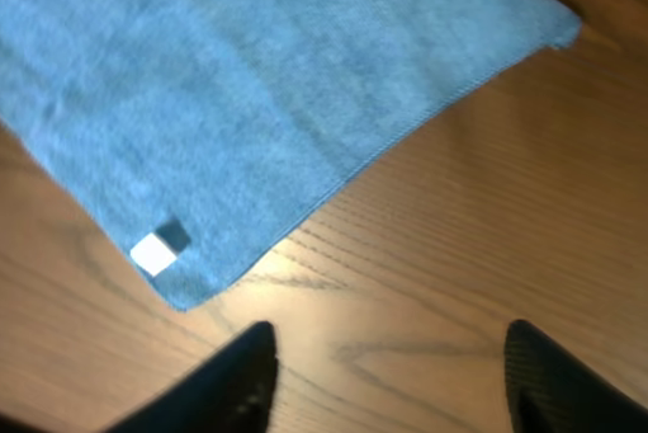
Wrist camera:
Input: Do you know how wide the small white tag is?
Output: 22mm.
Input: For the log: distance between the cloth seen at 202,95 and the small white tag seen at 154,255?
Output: 105mm.
